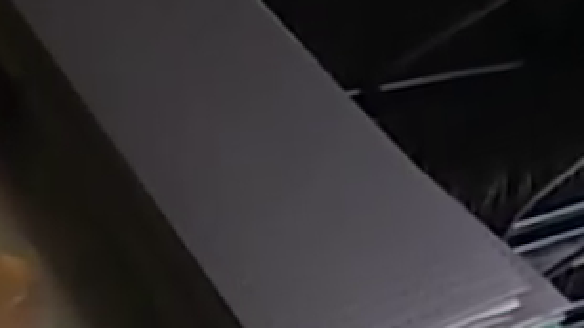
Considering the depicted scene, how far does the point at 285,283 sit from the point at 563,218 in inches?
18.33

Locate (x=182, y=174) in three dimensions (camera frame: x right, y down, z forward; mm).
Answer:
(-64, 6, 723)

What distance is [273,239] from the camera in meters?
0.687

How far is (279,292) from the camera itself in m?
0.643

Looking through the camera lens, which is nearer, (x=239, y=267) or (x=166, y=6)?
(x=239, y=267)

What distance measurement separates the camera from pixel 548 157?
1041 mm

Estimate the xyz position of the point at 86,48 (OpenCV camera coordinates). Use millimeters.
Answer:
(-132, -74, 797)

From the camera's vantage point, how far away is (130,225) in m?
0.713

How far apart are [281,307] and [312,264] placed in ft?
0.138

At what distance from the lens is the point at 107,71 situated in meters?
0.788

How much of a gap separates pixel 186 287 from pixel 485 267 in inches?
6.36

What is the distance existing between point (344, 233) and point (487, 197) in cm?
29.6

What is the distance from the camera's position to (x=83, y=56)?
2.594 feet

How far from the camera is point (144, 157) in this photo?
0.728 m

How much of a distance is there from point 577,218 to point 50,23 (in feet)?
1.613

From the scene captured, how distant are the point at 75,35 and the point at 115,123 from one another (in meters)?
0.090

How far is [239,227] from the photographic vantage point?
69.1 cm

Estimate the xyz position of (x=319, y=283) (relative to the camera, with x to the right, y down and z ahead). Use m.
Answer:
(0.015, 0.063, 0.652)

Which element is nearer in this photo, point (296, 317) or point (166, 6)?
point (296, 317)

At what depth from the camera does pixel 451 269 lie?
664 millimetres
